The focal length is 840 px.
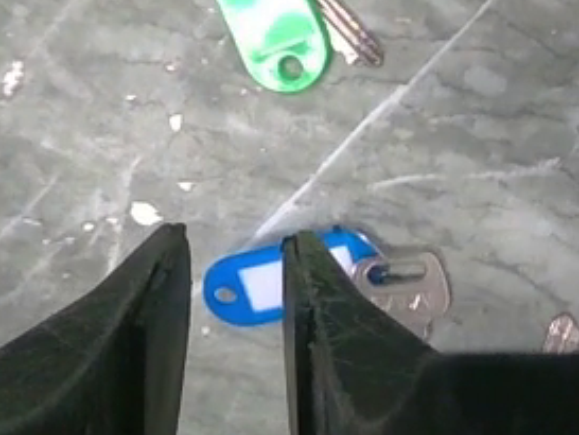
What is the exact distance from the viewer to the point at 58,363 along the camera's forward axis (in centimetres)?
8.2

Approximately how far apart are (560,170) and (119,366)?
144 millimetres

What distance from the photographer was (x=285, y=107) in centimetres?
21.3

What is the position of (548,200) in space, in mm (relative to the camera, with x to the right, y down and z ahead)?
(63, -4, 207)

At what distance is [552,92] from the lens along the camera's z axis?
197 mm

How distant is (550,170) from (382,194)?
41mm

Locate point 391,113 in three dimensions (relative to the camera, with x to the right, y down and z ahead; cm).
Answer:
(2.5, -2.6, 20.8)

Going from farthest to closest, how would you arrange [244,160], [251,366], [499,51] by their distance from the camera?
[251,366], [244,160], [499,51]

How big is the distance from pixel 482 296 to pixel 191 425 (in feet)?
0.316

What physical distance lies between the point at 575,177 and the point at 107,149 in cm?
12.3

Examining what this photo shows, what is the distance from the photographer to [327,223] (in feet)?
0.729

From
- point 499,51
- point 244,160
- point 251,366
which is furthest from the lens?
point 251,366

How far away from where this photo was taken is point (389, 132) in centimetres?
20.9

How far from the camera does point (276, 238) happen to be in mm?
227

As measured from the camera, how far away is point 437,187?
212 mm

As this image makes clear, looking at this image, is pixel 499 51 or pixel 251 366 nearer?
pixel 499 51

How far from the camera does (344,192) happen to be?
0.714 feet

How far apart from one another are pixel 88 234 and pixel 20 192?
2.4cm

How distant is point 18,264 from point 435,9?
0.142 meters

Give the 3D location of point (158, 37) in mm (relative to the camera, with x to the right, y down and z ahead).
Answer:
(-34, -47, 214)

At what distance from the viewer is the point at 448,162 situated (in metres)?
0.209
